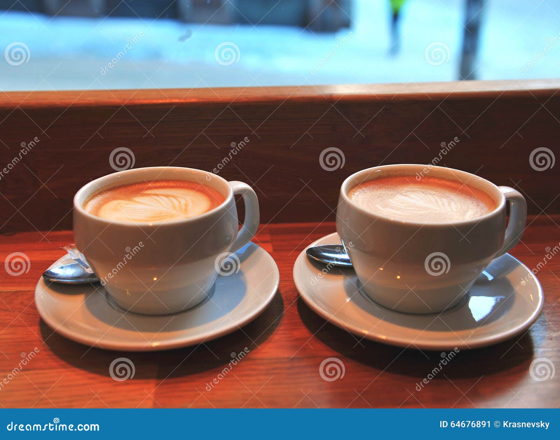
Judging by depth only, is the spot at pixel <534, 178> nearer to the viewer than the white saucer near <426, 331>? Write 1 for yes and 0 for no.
0
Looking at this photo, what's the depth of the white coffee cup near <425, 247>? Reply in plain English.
Approximately 0.474 m.
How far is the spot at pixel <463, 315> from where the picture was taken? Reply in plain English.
The depth is 0.507 m.
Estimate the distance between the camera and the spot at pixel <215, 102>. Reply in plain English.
Approximately 0.624 m.
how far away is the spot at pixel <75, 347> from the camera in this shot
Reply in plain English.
About 0.493 m from the camera.
